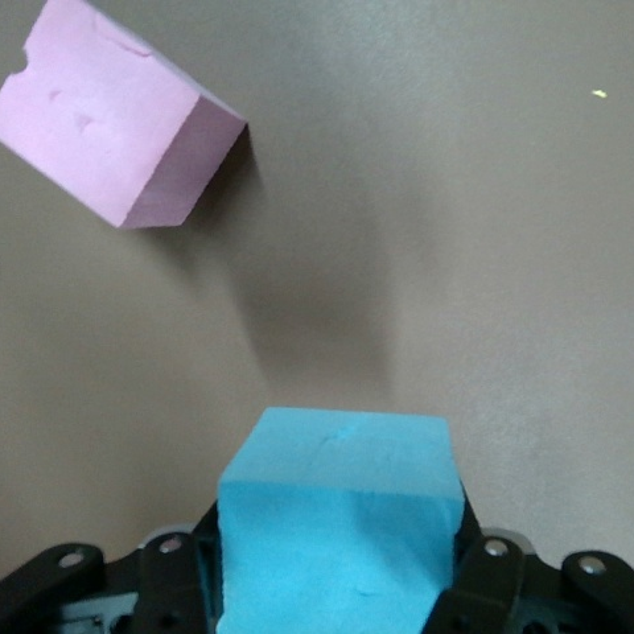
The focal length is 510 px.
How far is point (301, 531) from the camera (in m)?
0.120
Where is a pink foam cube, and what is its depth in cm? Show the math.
Position in the image: (112, 126)
Endpoints: (60, 186), (158, 53)
Size in pixels = sqrt((158 - 60)**2 + (186 - 53)**2) = 165 px
Real size ~ 6.2 cm
Distance = focal length * real size / size in pixels = 510 * 6.2 / 165 = 19.2 cm
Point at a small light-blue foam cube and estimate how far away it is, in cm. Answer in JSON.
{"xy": [338, 522], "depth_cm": 12.0}
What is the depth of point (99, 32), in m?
0.180
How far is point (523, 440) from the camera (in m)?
0.264
